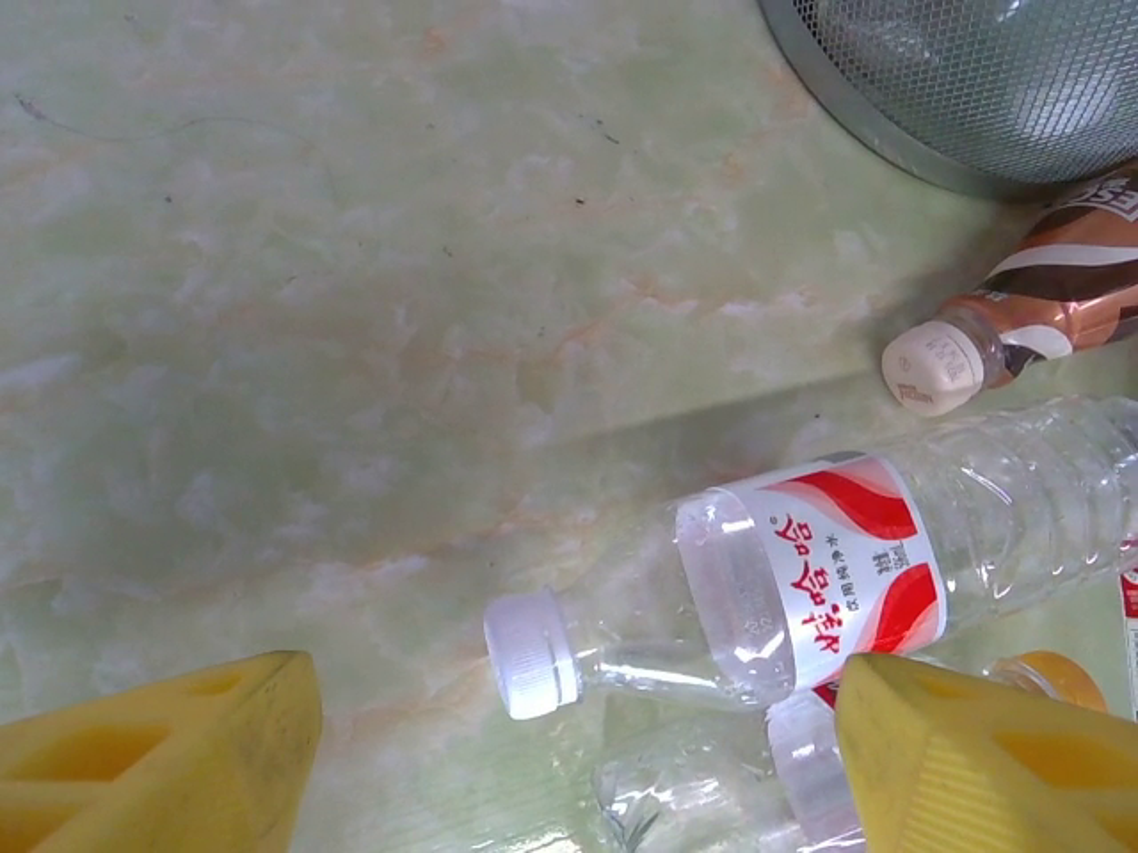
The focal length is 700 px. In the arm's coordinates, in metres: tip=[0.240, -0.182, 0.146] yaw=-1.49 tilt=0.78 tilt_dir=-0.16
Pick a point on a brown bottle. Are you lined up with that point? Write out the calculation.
Brown bottle: pixel (1049, 302)
Going straight down, the gripper lands at: (494, 618)
Error right in the picture ≈ 0.189 m
Error up in the picture ≈ 0.109 m
Picture right, in the arm's axes = (cos(yaw), sin(yaw)) = (cos(-1.49), sin(-1.49)) = (0.081, -0.997)
Picture up, in the arm's axes = (-sin(yaw), cos(yaw)) = (0.997, 0.081)
Move = error right · picture right + error up · picture up = 0.189 · (0.081, -0.997) + 0.109 · (0.997, 0.081) = (0.124, -0.180) m
Target = tip + move = (0.240, -0.182) + (0.124, -0.180) = (0.364, -0.362) m
Length of the move = √(0.124² + (-0.180)²) = 0.219 m
Lined up (within 0.02 m)? 0.219 ≥ 0.02, so no
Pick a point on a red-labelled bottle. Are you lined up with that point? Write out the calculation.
Red-labelled bottle: pixel (836, 578)
Going straight down, the gripper lands at: (494, 618)
Error right in the picture ≈ 0.086 m
Error up in the picture ≈ 0.012 m
Picture right, in the arm's axes = (cos(yaw), sin(yaw)) = (cos(-1.49), sin(-1.49)) = (0.081, -0.997)
Picture up, in the arm's axes = (-sin(yaw), cos(yaw)) = (0.997, 0.081)
Move = error right · picture right + error up · picture up = 0.086 · (0.081, -0.997) + 0.012 · (0.997, 0.081) = (0.019, -0.085) m
Target = tip + move = (0.240, -0.182) + (0.019, -0.085) = (0.259, -0.267) m
Length of the move = √(0.019² + (-0.085)²) = 0.087 m
Lined up (within 0.02 m)? 0.087 ≥ 0.02, so no
